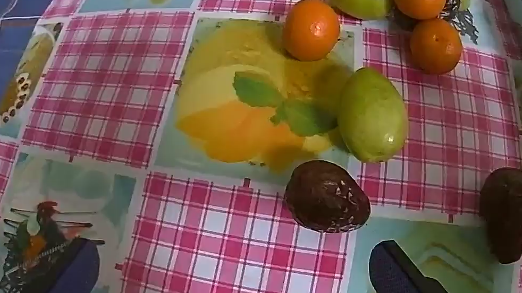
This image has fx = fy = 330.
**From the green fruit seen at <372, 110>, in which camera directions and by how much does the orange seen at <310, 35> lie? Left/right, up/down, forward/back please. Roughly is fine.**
left 0.03 m / up 0.05 m / forward 0.03 m

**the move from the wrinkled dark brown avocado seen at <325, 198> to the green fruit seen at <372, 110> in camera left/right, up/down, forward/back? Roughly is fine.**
right 0.03 m / up 0.04 m / forward 0.01 m

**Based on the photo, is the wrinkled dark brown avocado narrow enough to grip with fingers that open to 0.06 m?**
yes

